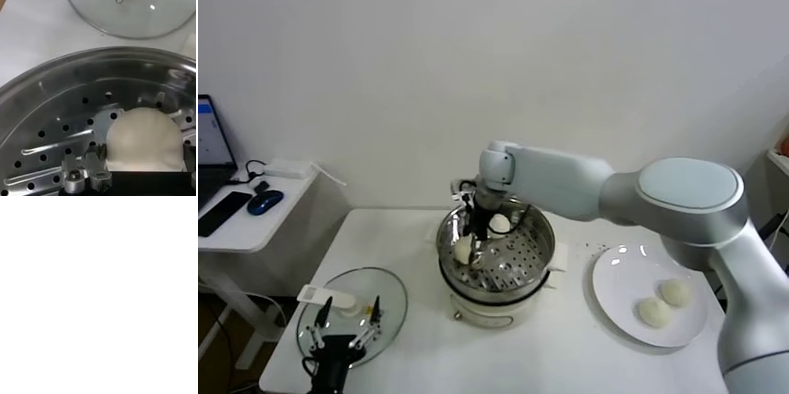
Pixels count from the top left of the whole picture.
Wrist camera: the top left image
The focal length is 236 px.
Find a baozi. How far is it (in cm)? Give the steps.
Location: (141, 140)
Opposite edges: (106, 139), (182, 139)
Apparent size = 182 − 106 = 76 px
Real size ≈ 7.6 cm
Depth = focal length × real size / apparent size = 236 × 7.6 / 76 = 23.6 cm
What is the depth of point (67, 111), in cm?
24.1
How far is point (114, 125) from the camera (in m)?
0.24
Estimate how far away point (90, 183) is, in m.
0.15
